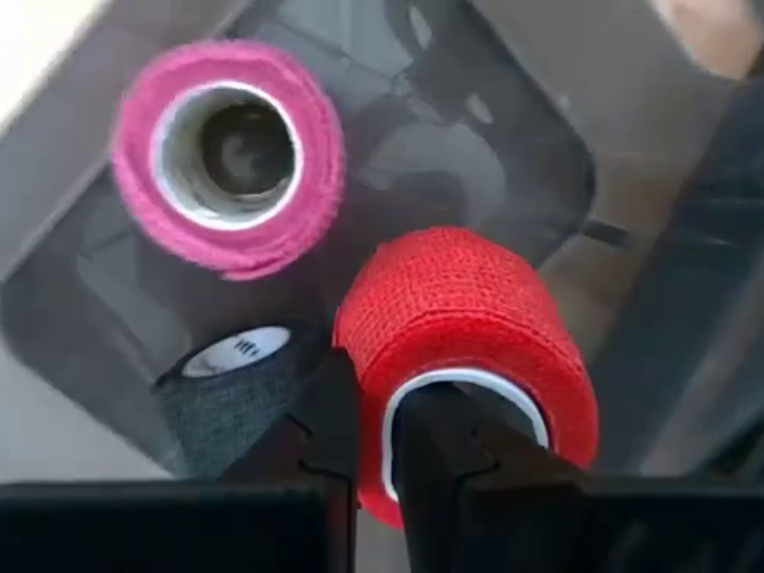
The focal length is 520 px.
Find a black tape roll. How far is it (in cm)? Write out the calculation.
Location: (226, 390)
Edge pixels: (176, 437), (307, 323)
Size in pixels = √((307 − 176)² + (437 − 323)²) = 174 px
Physical size ≈ 4.8 cm
Depth = focal length × physical size / size in pixels = 520 × 4.8 / 174 = 14.3 cm
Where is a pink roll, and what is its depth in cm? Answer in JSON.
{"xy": [241, 237], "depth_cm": 10.3}
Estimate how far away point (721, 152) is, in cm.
16.7
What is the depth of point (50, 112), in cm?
15.8
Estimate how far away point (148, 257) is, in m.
0.173
